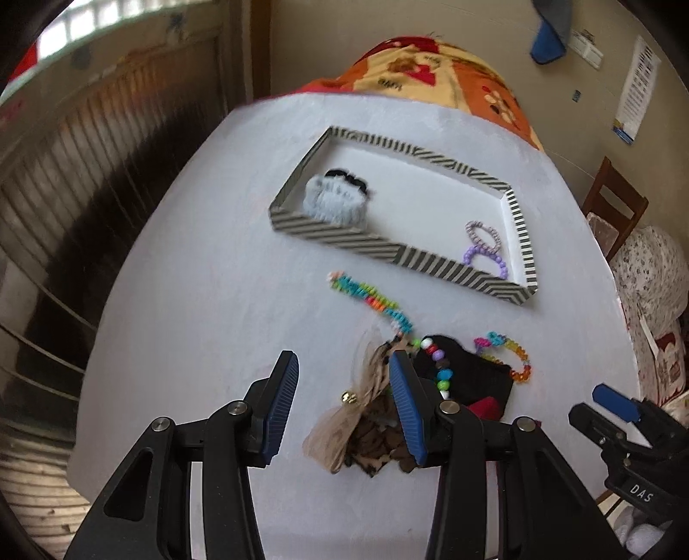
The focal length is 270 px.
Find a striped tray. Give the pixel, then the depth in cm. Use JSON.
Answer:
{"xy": [379, 248], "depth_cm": 27.7}

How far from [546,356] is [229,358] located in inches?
14.39

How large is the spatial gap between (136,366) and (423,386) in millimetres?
267

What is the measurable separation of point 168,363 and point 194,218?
18.8 cm

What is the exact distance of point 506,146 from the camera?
0.437 meters

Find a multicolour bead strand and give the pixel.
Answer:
[369, 299]

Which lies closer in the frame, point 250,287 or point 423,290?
point 250,287

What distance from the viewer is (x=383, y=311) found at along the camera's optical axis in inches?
9.75

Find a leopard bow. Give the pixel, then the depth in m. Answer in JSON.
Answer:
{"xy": [365, 414], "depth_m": 0.189}

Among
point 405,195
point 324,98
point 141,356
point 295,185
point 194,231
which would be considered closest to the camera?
point 141,356

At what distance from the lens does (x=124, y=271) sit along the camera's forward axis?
0.804ft

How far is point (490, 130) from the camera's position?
43.5 cm

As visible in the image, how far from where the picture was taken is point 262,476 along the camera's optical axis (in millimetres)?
173

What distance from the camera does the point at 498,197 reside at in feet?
1.302

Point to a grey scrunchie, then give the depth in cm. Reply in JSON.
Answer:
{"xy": [334, 200], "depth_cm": 27.5}

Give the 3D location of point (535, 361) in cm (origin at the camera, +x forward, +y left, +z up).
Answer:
(25.2, -23.2, -8.9)

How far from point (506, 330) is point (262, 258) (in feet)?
0.962

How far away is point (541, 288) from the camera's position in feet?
1.020

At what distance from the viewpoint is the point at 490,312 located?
27.8cm

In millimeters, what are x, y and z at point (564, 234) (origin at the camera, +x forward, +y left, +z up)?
(393, -448, 110)

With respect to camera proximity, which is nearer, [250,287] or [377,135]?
[250,287]

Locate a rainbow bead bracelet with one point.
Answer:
(504, 356)

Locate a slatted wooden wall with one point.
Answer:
(86,172)
